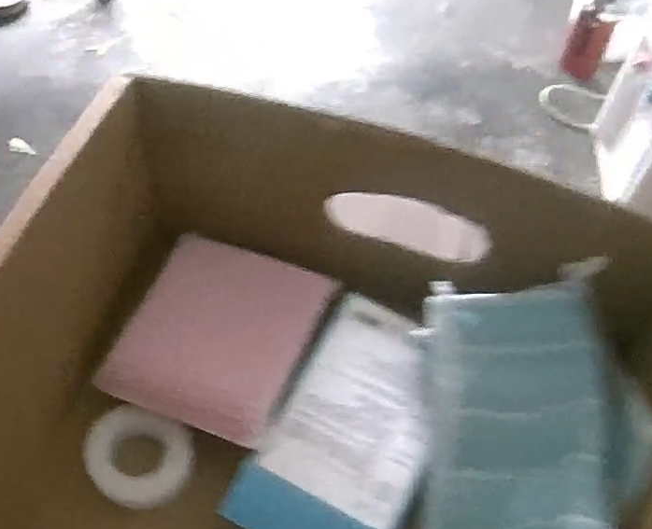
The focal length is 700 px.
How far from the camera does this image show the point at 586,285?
32.1 cm

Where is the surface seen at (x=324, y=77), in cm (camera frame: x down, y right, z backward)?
(-32.8, 0.5, -119.8)

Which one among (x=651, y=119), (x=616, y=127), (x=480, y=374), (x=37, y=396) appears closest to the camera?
(x=37, y=396)

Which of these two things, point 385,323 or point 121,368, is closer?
point 121,368

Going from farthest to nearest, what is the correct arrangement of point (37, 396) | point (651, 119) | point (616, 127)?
point (616, 127) → point (651, 119) → point (37, 396)

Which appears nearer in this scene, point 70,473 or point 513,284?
point 70,473

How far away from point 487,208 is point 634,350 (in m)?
0.104

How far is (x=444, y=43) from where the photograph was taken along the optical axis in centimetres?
134.0

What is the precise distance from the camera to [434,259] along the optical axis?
1.139 ft

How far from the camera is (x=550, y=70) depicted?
52.93 inches

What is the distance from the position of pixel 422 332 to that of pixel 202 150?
136 mm

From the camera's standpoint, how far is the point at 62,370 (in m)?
0.290

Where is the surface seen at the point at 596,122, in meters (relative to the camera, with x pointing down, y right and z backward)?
(-0.272, 0.490, -1.190)

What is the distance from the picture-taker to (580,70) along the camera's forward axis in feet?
4.327

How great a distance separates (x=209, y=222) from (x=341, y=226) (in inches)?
2.73

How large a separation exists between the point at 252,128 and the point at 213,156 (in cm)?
2.9

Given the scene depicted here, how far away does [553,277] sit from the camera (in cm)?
32.9

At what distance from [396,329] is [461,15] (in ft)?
4.133

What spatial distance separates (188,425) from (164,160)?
5.17 inches

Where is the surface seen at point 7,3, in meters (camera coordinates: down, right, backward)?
(-0.550, -0.597, -1.227)

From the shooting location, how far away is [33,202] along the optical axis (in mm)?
250

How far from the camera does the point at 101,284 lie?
12.45 inches
